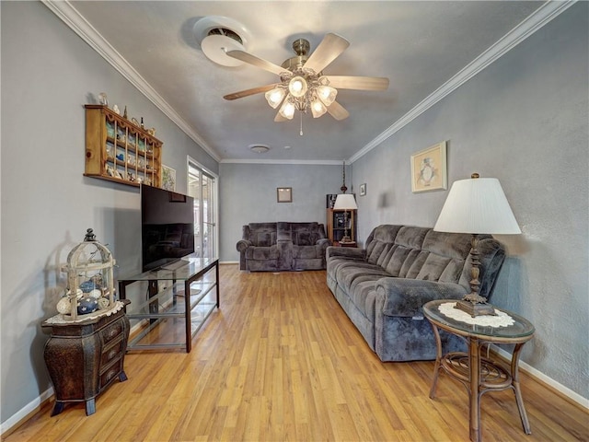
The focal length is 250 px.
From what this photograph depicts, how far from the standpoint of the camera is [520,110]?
1875 millimetres

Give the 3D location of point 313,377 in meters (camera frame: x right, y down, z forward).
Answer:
(0.13, 1.11, 1.79)

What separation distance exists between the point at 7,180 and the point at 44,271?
55 centimetres

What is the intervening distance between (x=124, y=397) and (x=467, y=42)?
3500 mm

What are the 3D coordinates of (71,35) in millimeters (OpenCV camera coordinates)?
(-1519, -1263, 1719)

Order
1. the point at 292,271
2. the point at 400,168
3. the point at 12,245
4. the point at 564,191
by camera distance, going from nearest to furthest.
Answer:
the point at 12,245 → the point at 564,191 → the point at 400,168 → the point at 292,271

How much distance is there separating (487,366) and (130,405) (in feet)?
7.25

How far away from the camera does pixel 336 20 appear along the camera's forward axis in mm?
1708

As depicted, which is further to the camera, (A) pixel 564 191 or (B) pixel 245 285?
(B) pixel 245 285

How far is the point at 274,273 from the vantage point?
5129 millimetres

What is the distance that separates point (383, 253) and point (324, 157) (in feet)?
10.4

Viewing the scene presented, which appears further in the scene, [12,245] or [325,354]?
[325,354]

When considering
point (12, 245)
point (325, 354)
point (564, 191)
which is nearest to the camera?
point (12, 245)

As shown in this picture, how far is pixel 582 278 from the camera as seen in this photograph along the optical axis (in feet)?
4.90

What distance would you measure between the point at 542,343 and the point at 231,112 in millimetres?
3690

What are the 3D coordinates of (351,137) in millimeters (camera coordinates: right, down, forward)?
(984, -1447, 4387)

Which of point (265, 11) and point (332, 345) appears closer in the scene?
point (265, 11)

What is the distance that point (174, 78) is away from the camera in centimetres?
245

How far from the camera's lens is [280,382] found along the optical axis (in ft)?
5.70

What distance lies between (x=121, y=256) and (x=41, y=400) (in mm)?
1093

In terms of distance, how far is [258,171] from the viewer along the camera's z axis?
6.09 m

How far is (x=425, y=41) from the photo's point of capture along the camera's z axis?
194 cm

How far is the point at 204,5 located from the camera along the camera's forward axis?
1.60 m
